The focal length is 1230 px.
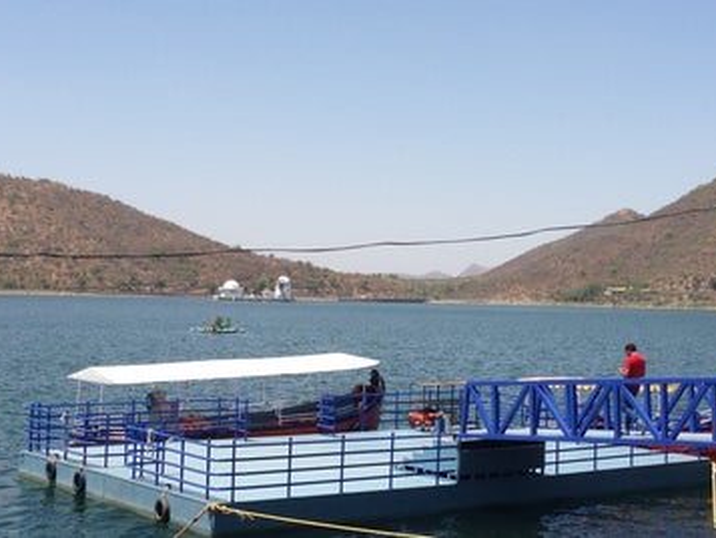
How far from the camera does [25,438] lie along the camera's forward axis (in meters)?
36.6

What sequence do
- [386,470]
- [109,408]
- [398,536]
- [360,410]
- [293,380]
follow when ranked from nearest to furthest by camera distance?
[398,536]
[386,470]
[360,410]
[109,408]
[293,380]

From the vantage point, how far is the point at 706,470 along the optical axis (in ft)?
92.5

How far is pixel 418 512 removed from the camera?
23573mm

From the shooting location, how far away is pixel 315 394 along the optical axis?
168 ft

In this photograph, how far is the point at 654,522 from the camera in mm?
24346

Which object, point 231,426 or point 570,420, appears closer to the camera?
point 570,420

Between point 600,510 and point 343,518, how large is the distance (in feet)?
19.6

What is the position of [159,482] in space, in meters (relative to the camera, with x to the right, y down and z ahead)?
(-3.75, 4.04, 23.32)

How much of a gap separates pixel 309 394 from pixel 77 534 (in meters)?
29.9

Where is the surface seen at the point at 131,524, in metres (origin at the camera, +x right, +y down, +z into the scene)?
(-4.19, 4.73, 22.83)

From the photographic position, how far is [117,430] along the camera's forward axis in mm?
28536

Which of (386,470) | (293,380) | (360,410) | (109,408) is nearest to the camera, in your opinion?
(386,470)

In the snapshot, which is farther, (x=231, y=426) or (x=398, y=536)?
(x=231, y=426)

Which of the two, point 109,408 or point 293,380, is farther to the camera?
point 293,380

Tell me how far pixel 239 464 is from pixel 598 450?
833 cm

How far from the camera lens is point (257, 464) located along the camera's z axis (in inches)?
963

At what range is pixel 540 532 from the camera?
23.5 metres

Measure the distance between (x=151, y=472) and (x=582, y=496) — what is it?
9153 millimetres

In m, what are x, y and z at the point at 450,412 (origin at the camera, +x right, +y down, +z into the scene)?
(2.42, 3.76, 32.17)

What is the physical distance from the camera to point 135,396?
136 feet

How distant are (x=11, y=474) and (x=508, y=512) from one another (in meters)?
12.6

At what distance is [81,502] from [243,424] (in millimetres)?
5293
